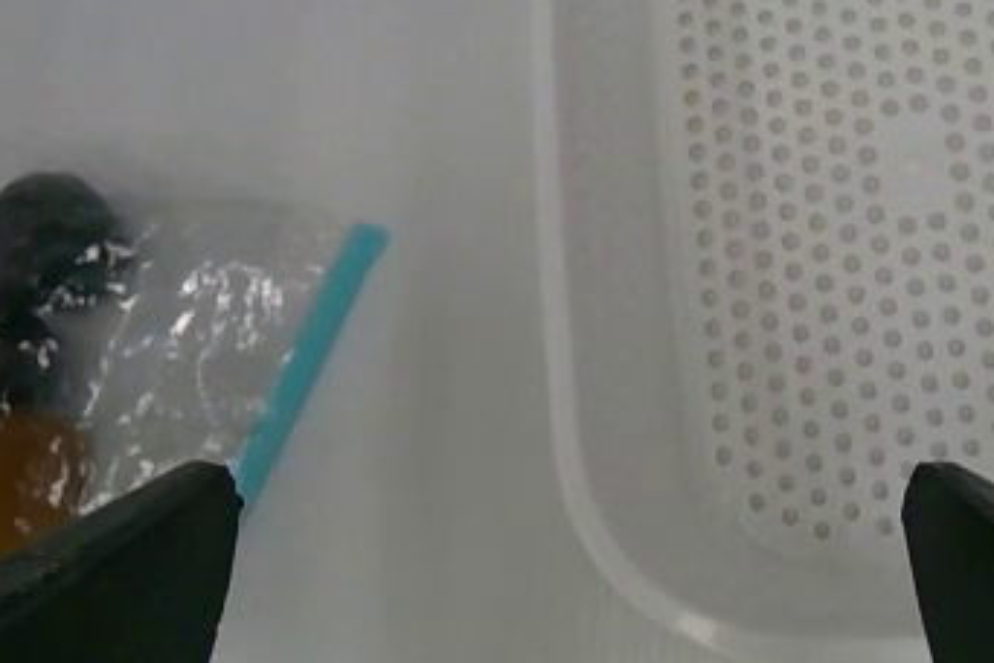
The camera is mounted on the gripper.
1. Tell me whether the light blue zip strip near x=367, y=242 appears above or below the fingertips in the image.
Above.
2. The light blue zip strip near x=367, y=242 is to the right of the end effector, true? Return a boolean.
False
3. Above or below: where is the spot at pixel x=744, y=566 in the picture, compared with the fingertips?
Below.
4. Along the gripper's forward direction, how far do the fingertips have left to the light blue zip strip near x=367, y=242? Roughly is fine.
About 10 inches.
